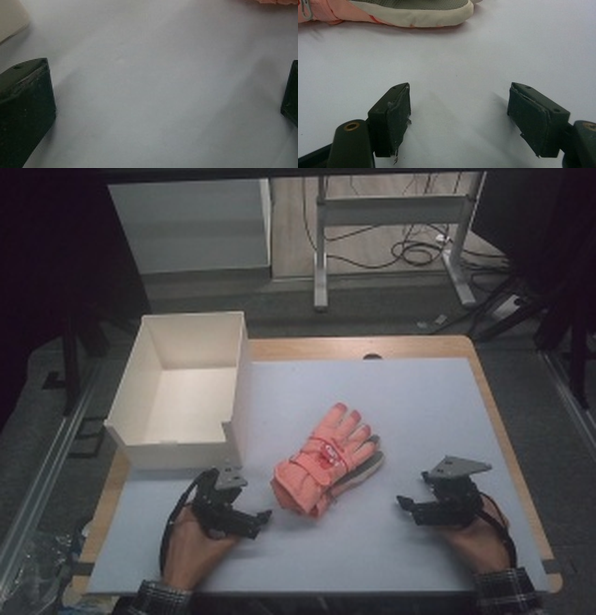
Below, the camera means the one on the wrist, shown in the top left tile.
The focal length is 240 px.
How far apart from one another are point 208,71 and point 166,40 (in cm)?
2.3

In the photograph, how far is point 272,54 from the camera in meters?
0.106

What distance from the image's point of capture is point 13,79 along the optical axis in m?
0.068

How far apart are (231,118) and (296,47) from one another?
0.157 ft

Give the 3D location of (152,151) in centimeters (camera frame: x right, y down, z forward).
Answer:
(0.1, 2.5, 9.1)

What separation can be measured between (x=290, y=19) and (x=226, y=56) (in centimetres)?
4.0

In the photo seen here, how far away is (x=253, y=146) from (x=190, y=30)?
0.187 feet

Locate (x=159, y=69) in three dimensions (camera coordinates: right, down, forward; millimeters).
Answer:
(4, -6, 103)

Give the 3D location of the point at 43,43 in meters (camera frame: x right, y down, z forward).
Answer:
(-0.048, -0.019, 0.107)

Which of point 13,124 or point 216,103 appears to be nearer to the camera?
point 13,124

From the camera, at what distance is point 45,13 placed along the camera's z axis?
0.368 ft

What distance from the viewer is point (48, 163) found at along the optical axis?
8.9 centimetres

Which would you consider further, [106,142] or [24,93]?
[106,142]

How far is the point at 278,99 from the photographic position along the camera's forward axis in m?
0.098

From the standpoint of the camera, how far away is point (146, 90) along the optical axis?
3.90 inches

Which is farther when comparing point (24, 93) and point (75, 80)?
point (75, 80)

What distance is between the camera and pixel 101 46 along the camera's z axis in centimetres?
10.6

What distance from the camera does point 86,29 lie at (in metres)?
0.109

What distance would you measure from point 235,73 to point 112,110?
5.5 centimetres

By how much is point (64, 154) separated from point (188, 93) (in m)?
0.054

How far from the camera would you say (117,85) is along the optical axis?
0.100 metres
